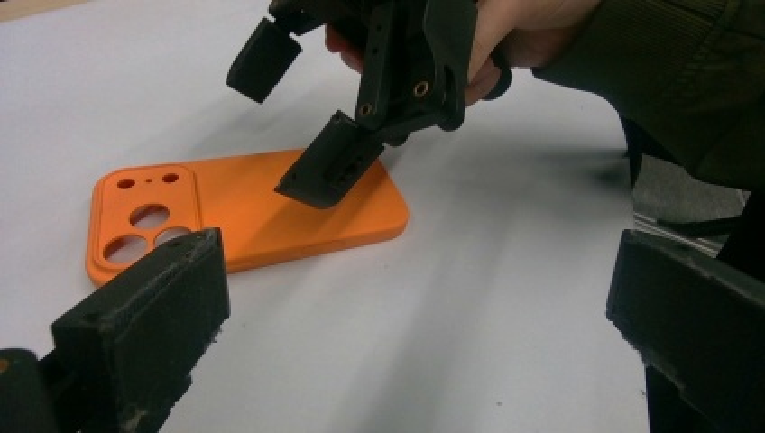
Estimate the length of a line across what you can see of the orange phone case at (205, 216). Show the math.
Real size ≈ 15.0 cm
Edge pixels: (91, 229), (400, 195)
Apparent size = √((400 - 91)² + (229 - 195)²) = 311 px
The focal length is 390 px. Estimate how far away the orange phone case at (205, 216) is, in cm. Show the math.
Depth = focal length × real size / apparent size = 390 × 15.0 / 311 = 18.8 cm
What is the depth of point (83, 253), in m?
0.179
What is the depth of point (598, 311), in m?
0.204
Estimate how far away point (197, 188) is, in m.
0.202
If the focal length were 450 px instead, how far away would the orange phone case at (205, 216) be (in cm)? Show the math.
Depth = focal length × real size / apparent size = 450 × 15.0 / 311 = 21.7 cm
